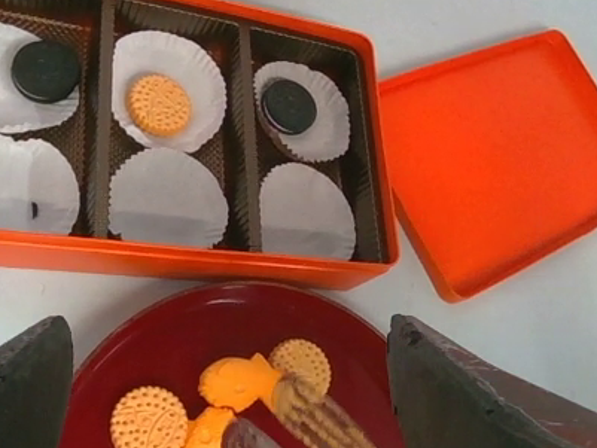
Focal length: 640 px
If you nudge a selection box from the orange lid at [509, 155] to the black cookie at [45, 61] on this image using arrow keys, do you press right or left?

left

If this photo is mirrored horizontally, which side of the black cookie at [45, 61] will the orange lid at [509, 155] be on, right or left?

left

